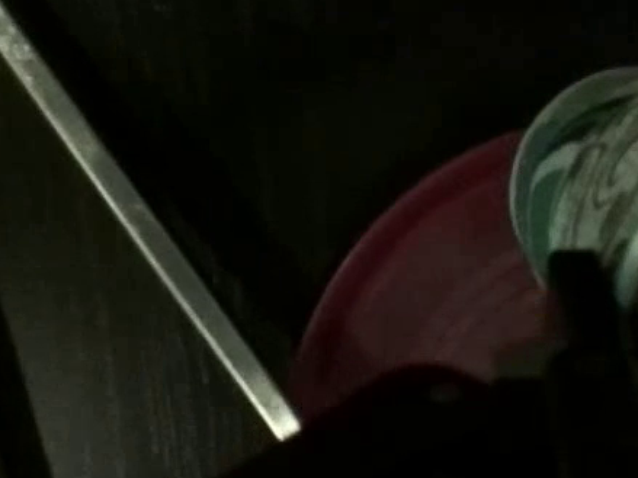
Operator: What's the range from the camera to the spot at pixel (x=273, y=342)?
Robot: The camera is 30.3 cm from the spot at pixel (x=273, y=342).
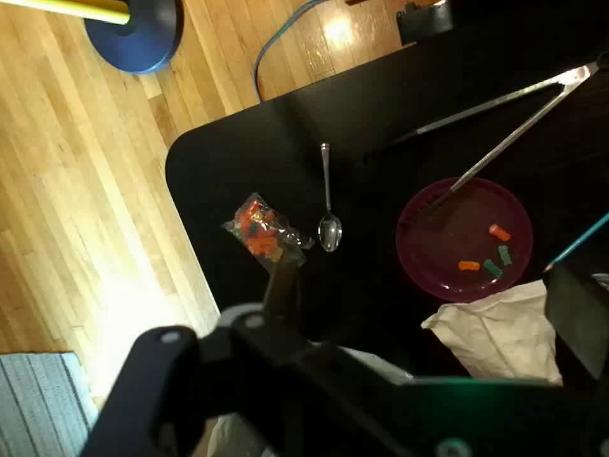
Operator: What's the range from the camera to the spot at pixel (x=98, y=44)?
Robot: The camera is 150.8 cm from the spot at pixel (x=98, y=44).
